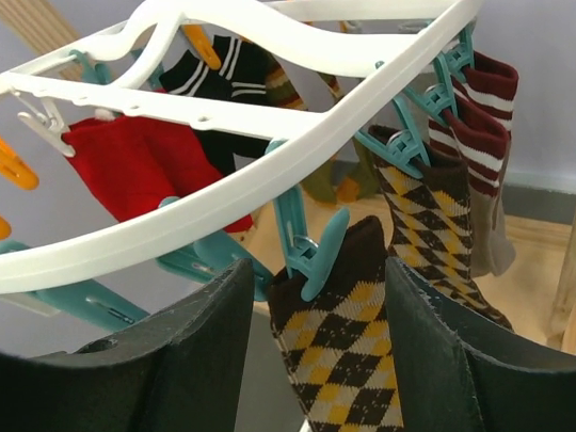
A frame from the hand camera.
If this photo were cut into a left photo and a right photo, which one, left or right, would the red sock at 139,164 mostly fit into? left
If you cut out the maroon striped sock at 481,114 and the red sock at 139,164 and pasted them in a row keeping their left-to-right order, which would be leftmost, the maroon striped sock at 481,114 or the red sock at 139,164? the red sock
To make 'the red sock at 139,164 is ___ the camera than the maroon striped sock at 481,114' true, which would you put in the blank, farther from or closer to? farther from
